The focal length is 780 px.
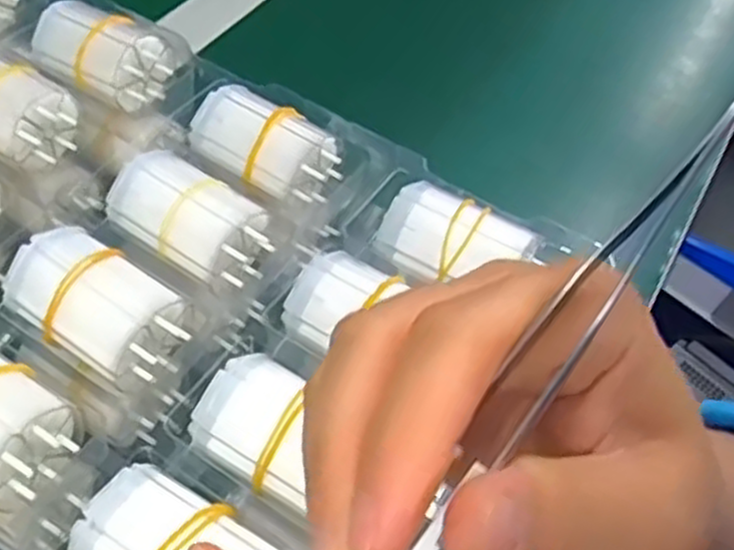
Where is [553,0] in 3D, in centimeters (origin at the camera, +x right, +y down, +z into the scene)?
(20.0, -29.5, 84.7)

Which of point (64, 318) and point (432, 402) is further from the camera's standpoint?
point (64, 318)

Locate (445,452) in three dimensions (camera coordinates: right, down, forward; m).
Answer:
(0.014, 0.031, 0.137)

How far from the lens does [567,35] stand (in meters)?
0.88

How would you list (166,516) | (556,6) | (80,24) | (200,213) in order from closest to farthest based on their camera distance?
(166,516)
(200,213)
(80,24)
(556,6)

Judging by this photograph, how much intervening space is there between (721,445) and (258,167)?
19.8 cm

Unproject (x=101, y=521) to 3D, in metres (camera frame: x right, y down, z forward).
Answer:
(-0.075, 0.070, 0.221)

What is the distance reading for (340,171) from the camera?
0.34 metres

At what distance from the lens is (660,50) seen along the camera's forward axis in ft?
2.86

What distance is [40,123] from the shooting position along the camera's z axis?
12.71 inches

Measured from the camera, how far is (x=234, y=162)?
1.075ft

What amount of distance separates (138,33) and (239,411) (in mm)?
198

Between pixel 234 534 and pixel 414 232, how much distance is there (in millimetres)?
132

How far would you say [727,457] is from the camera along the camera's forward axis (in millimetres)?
255

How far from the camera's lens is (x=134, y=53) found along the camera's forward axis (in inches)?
13.48

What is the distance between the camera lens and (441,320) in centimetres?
14.5

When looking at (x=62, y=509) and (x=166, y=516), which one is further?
(x=62, y=509)

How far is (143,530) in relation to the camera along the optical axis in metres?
0.22

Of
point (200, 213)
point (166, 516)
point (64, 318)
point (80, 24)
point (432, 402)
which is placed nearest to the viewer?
point (432, 402)

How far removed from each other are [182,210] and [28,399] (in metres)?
0.09

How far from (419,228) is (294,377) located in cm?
7.8

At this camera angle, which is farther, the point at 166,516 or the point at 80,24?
the point at 80,24

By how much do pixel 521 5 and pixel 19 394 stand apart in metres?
0.76
